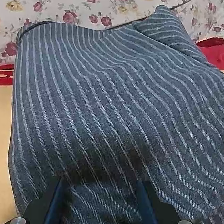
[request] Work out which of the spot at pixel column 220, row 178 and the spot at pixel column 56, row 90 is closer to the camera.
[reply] Checking the spot at pixel column 220, row 178 against the spot at pixel column 56, row 90, the one with less depth is the spot at pixel column 220, row 178.
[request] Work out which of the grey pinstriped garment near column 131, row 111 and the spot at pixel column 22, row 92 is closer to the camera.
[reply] Checking the grey pinstriped garment near column 131, row 111 against the spot at pixel column 22, row 92, the one with less depth is the grey pinstriped garment near column 131, row 111.
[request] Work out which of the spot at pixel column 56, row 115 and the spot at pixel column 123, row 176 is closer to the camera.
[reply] Checking the spot at pixel column 56, row 115 against the spot at pixel column 123, row 176, the one with less depth is the spot at pixel column 123, row 176.
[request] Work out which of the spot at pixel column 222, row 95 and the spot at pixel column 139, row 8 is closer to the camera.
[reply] Checking the spot at pixel column 222, row 95 against the spot at pixel column 139, row 8, the one with less depth is the spot at pixel column 222, row 95.
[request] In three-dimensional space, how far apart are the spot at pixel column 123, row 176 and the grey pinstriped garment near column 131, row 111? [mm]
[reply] Straight-line distance, the spot at pixel column 123, row 176 to the grey pinstriped garment near column 131, row 111: 47 mm.
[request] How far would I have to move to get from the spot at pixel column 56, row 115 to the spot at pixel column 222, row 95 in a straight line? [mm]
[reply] The 3D distance between the spot at pixel column 56, row 115 and the spot at pixel column 222, row 95 comes to 126 mm.
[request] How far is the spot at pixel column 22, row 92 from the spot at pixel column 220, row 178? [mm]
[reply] Measured in 3D, the distance from the spot at pixel column 22, row 92 to the spot at pixel column 220, row 178 is 170 mm.
